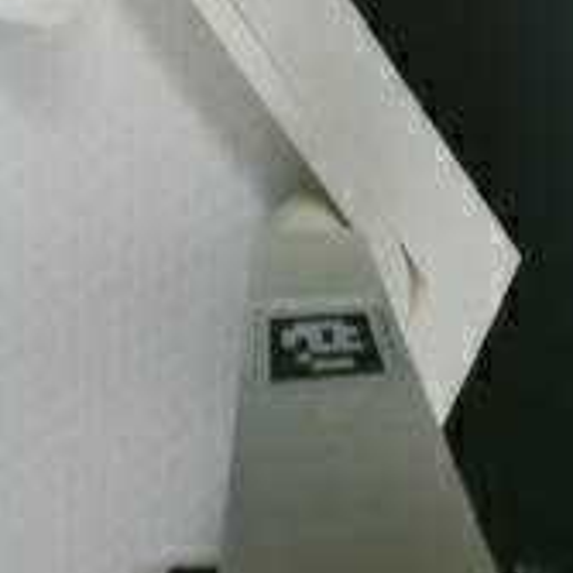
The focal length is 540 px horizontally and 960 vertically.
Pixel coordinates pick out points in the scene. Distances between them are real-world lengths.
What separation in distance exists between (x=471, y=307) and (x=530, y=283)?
0.131 ft

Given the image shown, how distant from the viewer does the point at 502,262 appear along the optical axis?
6.34 inches

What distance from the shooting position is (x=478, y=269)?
161mm

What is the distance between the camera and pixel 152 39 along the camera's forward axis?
0.178 meters

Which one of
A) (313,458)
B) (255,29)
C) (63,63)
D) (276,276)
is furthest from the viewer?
(63,63)

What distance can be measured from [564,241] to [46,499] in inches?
7.46

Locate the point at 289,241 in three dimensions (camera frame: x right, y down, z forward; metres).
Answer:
(0.001, -0.007, 0.148)

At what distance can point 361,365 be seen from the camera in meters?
0.093

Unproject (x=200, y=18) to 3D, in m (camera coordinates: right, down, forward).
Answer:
(-0.027, -0.048, 0.177)

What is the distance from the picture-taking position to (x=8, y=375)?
189mm

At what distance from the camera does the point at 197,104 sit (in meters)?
0.180

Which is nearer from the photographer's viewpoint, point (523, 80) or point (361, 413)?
point (361, 413)

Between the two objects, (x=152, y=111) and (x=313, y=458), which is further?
(x=152, y=111)

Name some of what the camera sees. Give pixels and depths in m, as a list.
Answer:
- leg (344, 458): 0.076 m

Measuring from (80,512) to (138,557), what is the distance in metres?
0.022

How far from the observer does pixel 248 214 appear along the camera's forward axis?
18.5 cm

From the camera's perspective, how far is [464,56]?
0.591 feet

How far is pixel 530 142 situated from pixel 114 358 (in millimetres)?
148
